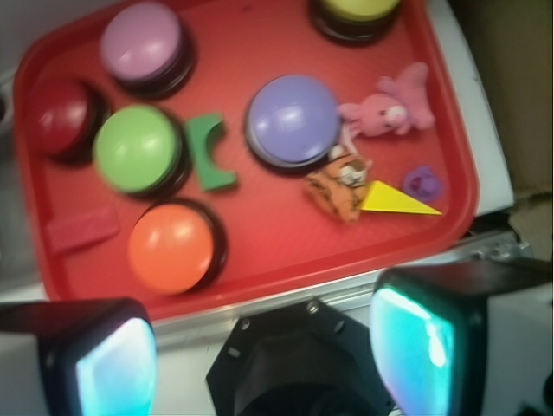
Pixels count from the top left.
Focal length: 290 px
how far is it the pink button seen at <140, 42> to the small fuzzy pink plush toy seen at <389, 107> I get 22 centimeters.
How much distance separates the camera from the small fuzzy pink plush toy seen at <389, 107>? The camera is 22 centimeters from the small fuzzy pink plush toy seen at <389, 107>.
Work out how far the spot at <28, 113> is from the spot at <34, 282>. Straight line: 17 centimeters.
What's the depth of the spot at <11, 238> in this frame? 28 centimeters from the camera.
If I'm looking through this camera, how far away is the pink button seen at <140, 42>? Close to 24 centimeters.
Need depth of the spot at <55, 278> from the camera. Maybe 27 centimeters.
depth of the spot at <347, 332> Somewhere near 24 centimeters.
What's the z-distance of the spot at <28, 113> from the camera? Approximately 25 centimeters.
